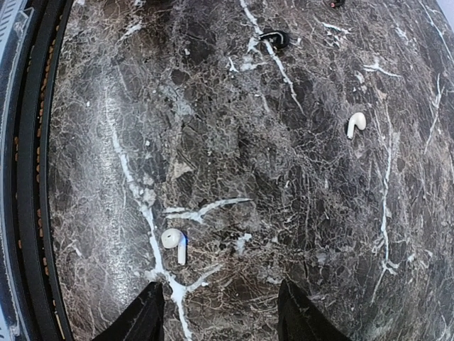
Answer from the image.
(1) Project the fingertip-to-earbud at [172, 238] vector onto the approach axis: how long is it in inches? No need to be exact.
Solution: 3 inches
(2) I'm aiming for the earbud at [172, 238]: left or right from here?
Solution: left
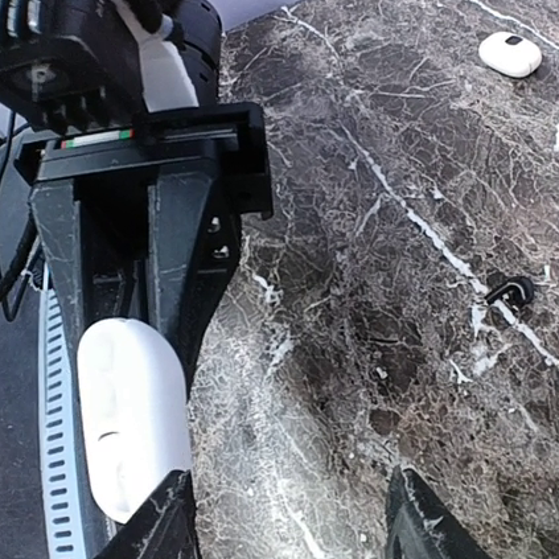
(3) Project the fingertip-to-white charging case at [508, 53] vector onto the approach axis: how long is it in inches? No need to be exact.
Solution: 12 inches
(4) I'm aiming for the white charging case at [508, 53]: left or right from here?
Solution: right
